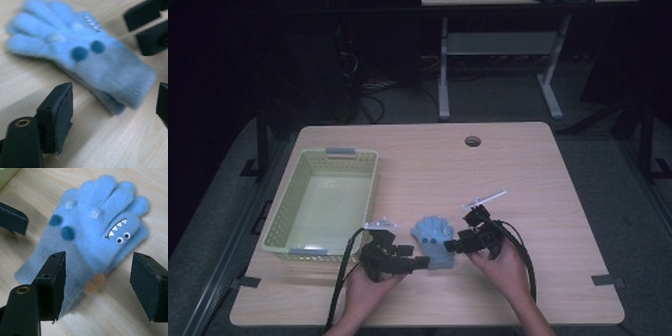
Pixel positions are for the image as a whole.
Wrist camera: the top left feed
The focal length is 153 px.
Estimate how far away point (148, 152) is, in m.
0.143
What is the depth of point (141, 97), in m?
0.124
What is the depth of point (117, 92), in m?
0.124
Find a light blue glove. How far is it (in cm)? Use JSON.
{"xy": [94, 66], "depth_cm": 12.8}
